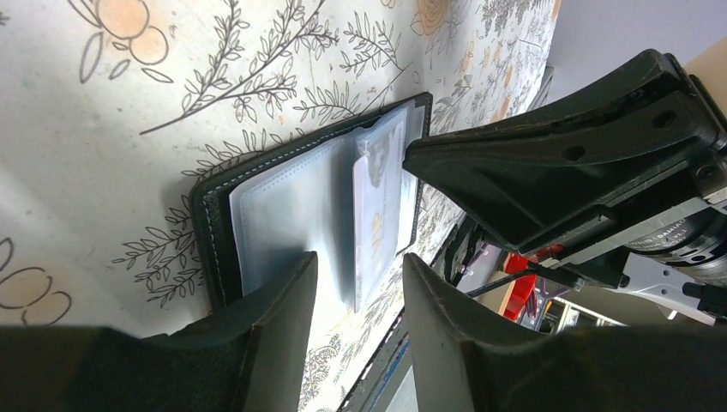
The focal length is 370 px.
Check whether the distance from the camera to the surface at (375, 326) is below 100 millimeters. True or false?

False

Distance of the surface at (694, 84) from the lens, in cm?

Somewhere near 16.4 centimeters.

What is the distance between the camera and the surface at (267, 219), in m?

Approximately 0.128 meters.

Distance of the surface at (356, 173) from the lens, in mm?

It's 151 millimeters away.

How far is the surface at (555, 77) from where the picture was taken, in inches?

The surface at (555, 77) sits about 23.9 inches away.

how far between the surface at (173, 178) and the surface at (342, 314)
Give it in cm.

Around 14.5 centimeters, point to point.

